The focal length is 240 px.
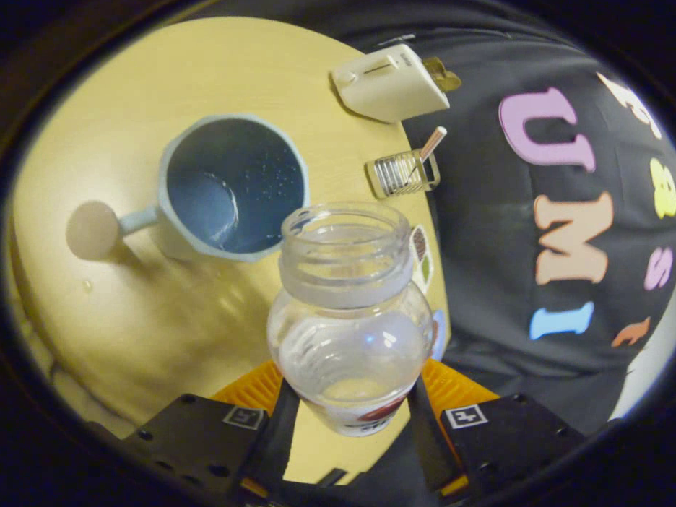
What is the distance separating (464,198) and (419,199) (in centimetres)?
23.4

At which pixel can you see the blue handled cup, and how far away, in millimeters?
[232,183], 146 millimeters

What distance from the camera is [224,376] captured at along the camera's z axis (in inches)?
6.75

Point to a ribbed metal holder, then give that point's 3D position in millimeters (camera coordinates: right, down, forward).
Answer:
(403,172), at (100, -146, 342)

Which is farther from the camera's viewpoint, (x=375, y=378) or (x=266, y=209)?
(x=266, y=209)

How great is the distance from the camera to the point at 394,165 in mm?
341

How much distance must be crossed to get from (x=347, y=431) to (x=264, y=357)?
123mm

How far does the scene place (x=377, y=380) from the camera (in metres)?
0.08

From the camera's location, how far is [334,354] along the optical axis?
7.8cm

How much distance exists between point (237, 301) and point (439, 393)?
18.0cm

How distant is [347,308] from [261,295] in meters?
0.17

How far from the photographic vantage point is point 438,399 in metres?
0.08

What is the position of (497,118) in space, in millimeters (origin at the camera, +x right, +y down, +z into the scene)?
(471, -491, 483)

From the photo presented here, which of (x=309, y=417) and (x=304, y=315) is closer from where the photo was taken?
(x=304, y=315)

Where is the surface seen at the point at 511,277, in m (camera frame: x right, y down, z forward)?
(0.611, 0.094, 0.670)

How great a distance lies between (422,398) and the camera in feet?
0.27

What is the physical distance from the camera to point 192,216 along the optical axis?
5.61 inches

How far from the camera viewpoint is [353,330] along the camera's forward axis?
7.7cm

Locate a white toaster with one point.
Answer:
(391, 83)

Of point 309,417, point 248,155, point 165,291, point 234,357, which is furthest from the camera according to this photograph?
point 309,417

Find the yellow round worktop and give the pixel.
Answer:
(130, 309)
